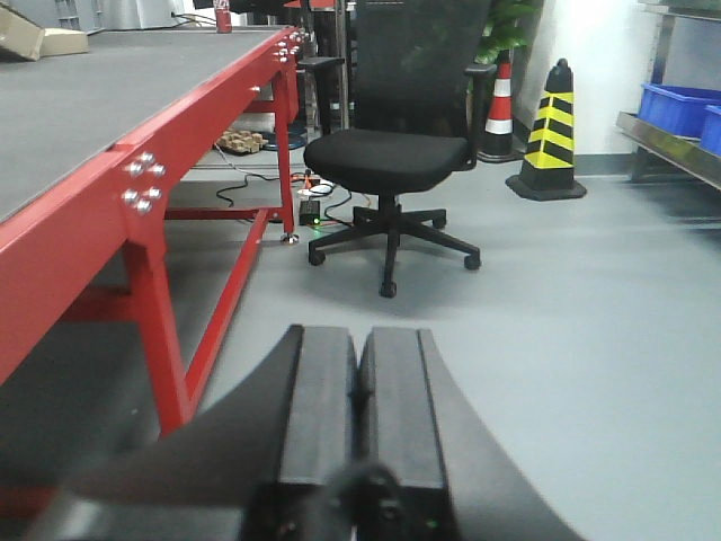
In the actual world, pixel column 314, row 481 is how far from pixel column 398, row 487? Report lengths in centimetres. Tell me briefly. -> It's about 1.1 centimetres.
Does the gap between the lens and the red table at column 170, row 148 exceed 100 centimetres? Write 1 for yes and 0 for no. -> 0
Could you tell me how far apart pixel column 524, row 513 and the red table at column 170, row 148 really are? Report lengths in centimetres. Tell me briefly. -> It's about 84.0 centimetres.
